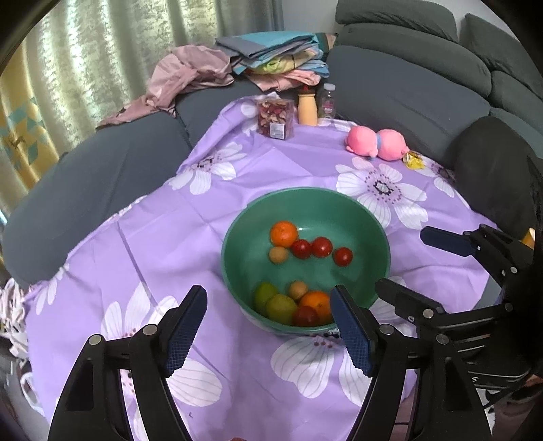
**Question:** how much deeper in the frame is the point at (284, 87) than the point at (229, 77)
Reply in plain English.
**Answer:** The gap is 9.1 cm.

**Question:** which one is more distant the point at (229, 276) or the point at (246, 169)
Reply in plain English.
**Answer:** It's the point at (246, 169).

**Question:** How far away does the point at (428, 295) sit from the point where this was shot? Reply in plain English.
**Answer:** Looks like 24.1 cm.

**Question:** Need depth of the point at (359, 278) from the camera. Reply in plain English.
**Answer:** Looks like 27.0 cm.

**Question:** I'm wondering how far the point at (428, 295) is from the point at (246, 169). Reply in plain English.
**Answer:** Approximately 44.0 cm.

